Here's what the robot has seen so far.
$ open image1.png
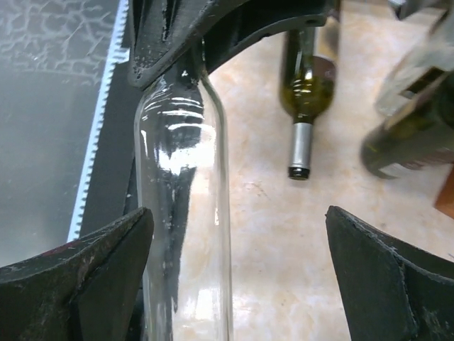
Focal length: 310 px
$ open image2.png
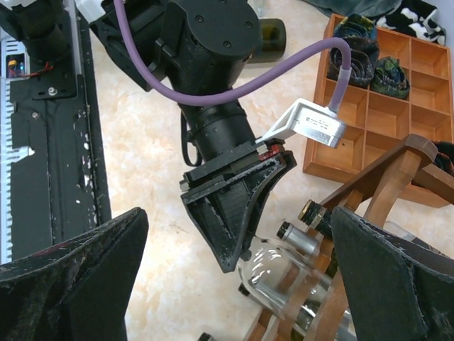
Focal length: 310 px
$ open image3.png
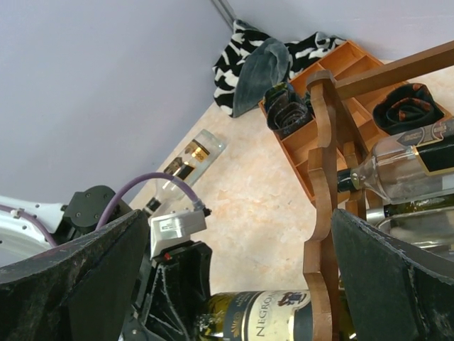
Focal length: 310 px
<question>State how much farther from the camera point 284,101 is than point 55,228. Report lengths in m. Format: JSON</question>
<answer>{"answer_m": 0.257}</answer>
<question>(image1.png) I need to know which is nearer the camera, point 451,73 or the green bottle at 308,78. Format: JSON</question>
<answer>{"answer": "point 451,73"}</answer>
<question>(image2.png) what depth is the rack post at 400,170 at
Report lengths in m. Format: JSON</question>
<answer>{"answer_m": 0.257}</answer>
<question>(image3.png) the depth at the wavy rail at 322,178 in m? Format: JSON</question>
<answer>{"answer_m": 0.278}</answer>
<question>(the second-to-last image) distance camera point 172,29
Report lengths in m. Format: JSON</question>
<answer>{"answer_m": 0.247}</answer>
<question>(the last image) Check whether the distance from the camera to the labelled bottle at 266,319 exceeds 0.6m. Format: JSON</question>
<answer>{"answer": false}</answer>
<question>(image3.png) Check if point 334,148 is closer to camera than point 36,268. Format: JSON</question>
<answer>{"answer": false}</answer>
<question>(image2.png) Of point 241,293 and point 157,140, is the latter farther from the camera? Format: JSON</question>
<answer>{"answer": true}</answer>
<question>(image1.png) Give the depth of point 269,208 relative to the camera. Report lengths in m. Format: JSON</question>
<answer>{"answer_m": 0.410}</answer>
